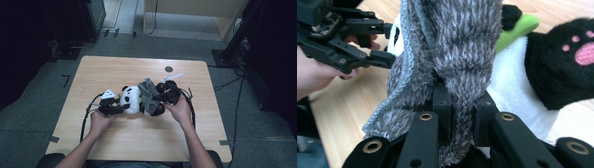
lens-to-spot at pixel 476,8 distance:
0.074 m
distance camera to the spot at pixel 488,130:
0.077 m
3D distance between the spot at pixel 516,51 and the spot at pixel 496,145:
0.086 m
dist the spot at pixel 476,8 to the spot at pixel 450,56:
0.027 m
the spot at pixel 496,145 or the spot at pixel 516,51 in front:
the spot at pixel 496,145
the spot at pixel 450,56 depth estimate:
0.081 m
